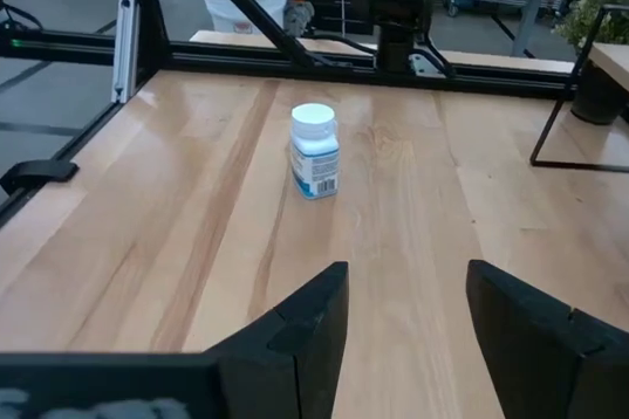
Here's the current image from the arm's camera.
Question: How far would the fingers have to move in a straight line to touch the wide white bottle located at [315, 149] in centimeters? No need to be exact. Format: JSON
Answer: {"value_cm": 26}

